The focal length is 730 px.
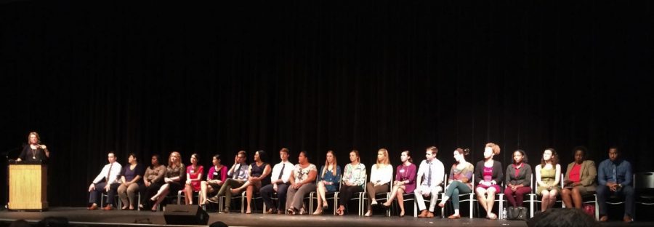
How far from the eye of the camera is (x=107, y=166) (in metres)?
10.7

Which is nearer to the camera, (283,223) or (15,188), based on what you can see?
(283,223)

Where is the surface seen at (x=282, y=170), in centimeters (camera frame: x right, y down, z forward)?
(-59, 75, 962)

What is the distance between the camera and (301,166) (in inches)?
375

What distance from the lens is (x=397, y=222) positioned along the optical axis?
305 inches

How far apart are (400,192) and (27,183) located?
15.6 feet

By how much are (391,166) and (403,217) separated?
0.70 metres

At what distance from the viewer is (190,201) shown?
32.4 feet

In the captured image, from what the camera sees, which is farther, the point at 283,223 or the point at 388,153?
the point at 388,153

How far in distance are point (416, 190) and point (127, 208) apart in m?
4.23

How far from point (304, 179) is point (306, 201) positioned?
1.73 ft

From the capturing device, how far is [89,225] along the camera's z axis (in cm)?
549

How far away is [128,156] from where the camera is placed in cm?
1122

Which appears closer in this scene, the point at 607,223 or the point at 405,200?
the point at 607,223

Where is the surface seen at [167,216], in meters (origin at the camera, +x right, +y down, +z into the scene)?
(-1.54, 0.99, 7.09)

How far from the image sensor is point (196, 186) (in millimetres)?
10000

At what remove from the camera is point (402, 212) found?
8.81m

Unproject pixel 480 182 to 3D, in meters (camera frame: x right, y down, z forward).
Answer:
(1.79, 0.80, 8.56)

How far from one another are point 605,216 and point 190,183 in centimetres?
527

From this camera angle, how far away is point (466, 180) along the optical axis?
344 inches

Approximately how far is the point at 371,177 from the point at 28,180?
172 inches
